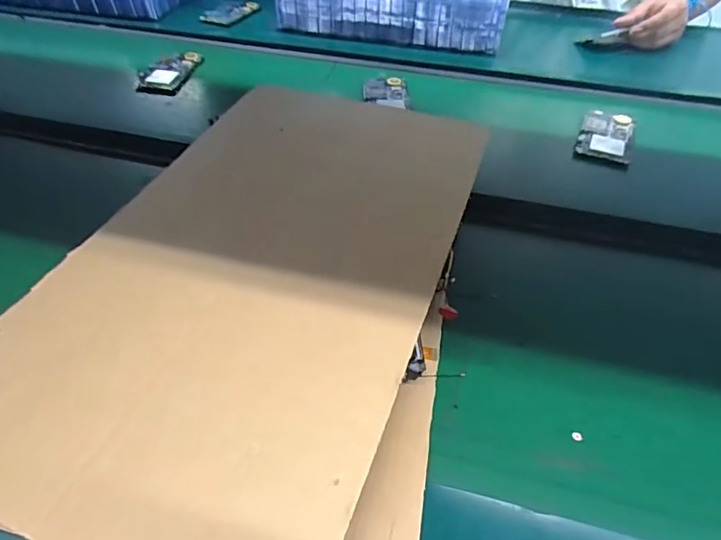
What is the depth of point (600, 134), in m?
0.63
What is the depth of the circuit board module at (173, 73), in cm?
73.0
